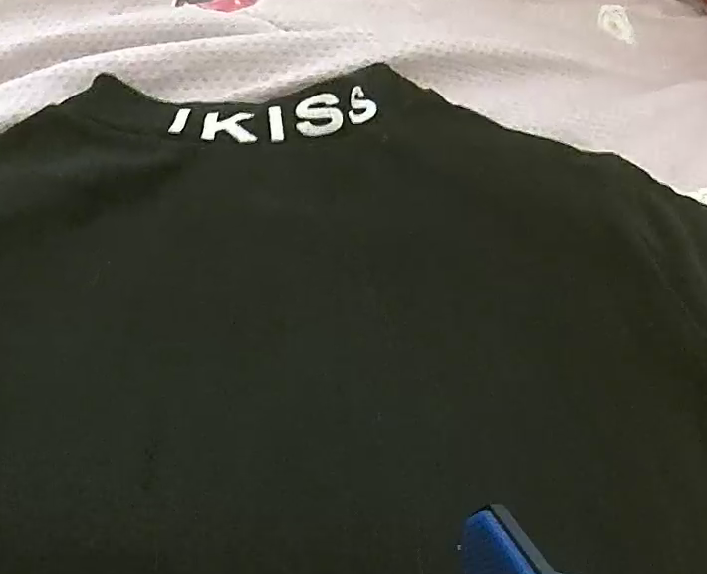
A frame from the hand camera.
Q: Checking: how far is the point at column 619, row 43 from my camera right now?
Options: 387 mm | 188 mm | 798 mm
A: 387 mm
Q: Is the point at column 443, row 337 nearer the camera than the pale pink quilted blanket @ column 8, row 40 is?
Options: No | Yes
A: Yes
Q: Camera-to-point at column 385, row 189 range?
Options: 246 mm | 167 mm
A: 246 mm
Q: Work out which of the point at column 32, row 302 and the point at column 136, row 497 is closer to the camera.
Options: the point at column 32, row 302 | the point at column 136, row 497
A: the point at column 136, row 497
